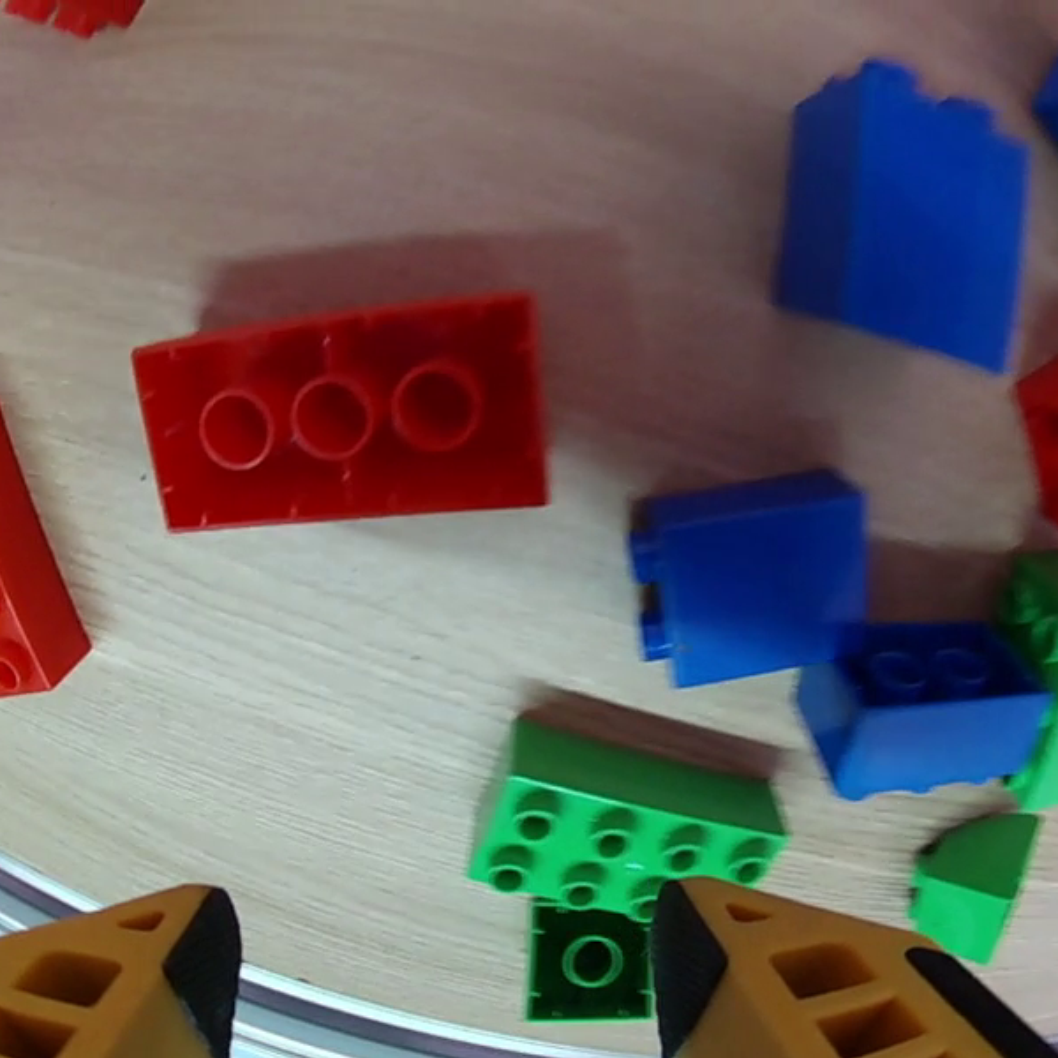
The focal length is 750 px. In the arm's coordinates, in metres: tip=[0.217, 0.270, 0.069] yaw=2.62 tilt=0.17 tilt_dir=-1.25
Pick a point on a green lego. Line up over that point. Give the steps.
Green lego: pixel (589, 824)
Spot straight below the gripper: (485, 688)
Gap right in the image ~ 0.022 m
Gap up in the image ~ -0.020 m
Image right, in the arm's axes = (cos(yaw), sin(yaw)) = (cos(2.62), sin(2.62)) = (-0.867, 0.498)
Image up, in the arm's axes = (-sin(yaw), cos(yaw)) = (-0.498, -0.867)
Move = gap right * image right + gap up * image up = 0.022 * (-0.867, 0.498) + (-0.020) * (-0.498, -0.867) = (-0.009, 0.028) m
Goal = tip + move = (0.217, 0.270) + (-0.009, 0.028) = (0.208, 0.298) m
Distance to move = sqrt((-0.009)**2 + 0.028**2) = 0.029 m
Already lined up (within 0.02 m)? 0.029 >= 0.02, so no
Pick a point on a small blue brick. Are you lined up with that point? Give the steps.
Small blue brick: pixel (923, 709)
Spot straight below the gripper: (485, 688)
Gap right in the image ~ 0.079 m
Gap up in the image ~ 0.015 m (measured in the arm's xy plane; from this camera angle, the point appears below the landing spot)
Image right, in the arm's axes = (cos(yaw), sin(yaw)) = (cos(2.62), sin(2.62)) = (-0.867, 0.498)
Image up, in the arm's axes = (-sin(yaw), cos(yaw)) = (-0.498, -0.867)
Move = gap right * image right + gap up * image up = 0.079 * (-0.867, 0.498) + 0.015 * (-0.498, -0.867) = (-0.076, 0.026) m
Goal = tip + move = (0.217, 0.270) + (-0.076, 0.026) = (0.141, 0.296) m
Distance to move = sqrt((-0.076)**2 + 0.026**2) = 0.080 m
Lined up (within 0.02 m)? 0.080 >= 0.02, so no
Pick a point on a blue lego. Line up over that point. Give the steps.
Blue lego: pixel (903, 217)
Spot straight below the gripper: (485, 688)
Gap right in the image ~ 0.060 m
Gap up in the image ~ 0.093 m
Image right, in the arm's axes = (cos(yaw), sin(yaw)) = (cos(2.62), sin(2.62)) = (-0.867, 0.498)
Image up, in the arm's axes = (-sin(yaw), cos(yaw)) = (-0.498, -0.867)
Move = gap right * image right + gap up * image up = 0.060 * (-0.867, 0.498) + 0.093 * (-0.498, -0.867) = (-0.098, -0.051) m
Goal = tip + move = (0.217, 0.270) + (-0.098, -0.051) = (0.119, 0.219) m
Distance to move = sqrt((-0.098)**2 + (-0.051)**2) = 0.110 m
Already lined up (within 0.02 m)? 0.110 >= 0.02, so no
